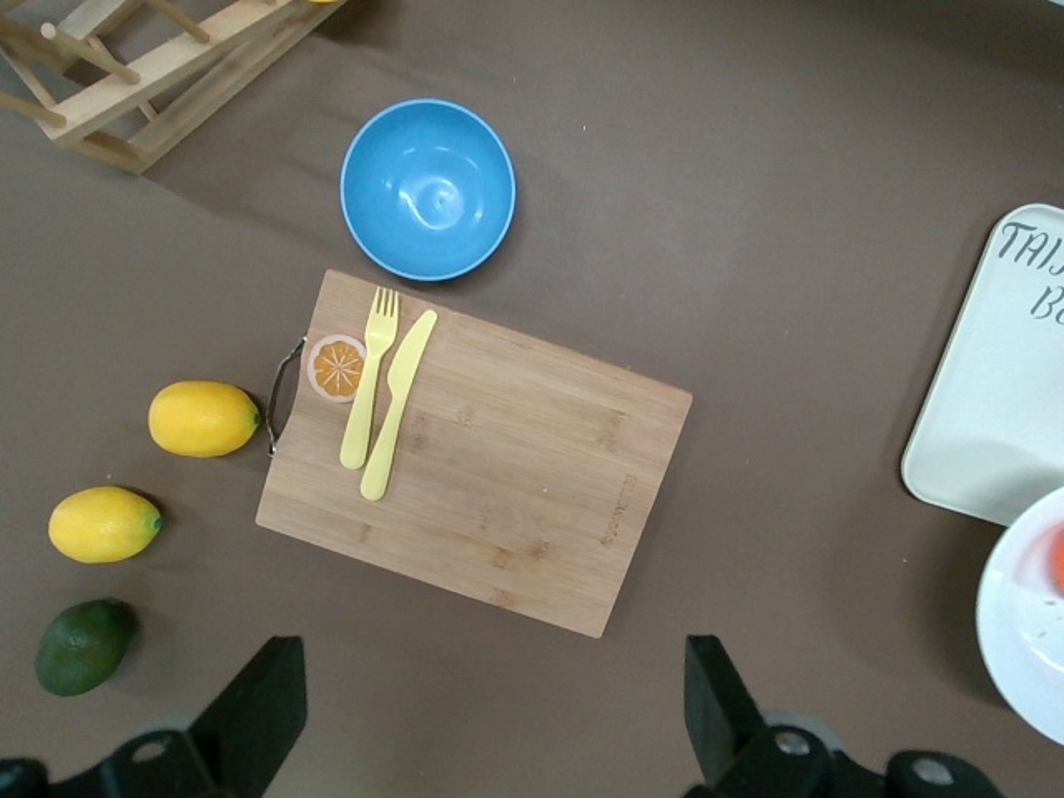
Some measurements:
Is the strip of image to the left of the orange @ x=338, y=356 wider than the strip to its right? no
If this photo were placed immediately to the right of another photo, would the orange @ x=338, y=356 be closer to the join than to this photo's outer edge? yes
